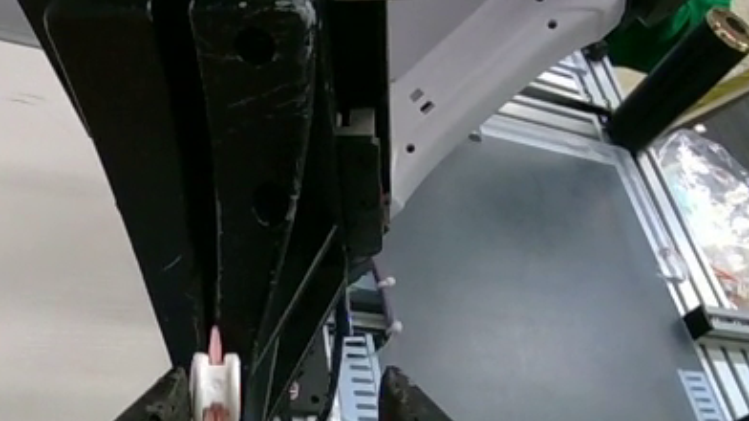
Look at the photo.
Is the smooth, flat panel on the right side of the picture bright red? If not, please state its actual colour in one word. Grey
How big is the gap between the gripper tips and the point @ (216, 391)? Answer in a sentence. From the fingertips, the distance to the point @ (216, 391) comes to 2.5 centimeters.
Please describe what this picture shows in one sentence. The picture shows a close view of black mechanical parts and a white curved component, with a pale surface on the left and a metal-framed panel, a cylinder and clear plastic on the right.
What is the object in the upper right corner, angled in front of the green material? It is a black cylinder with a brass-coloured ring at its end.
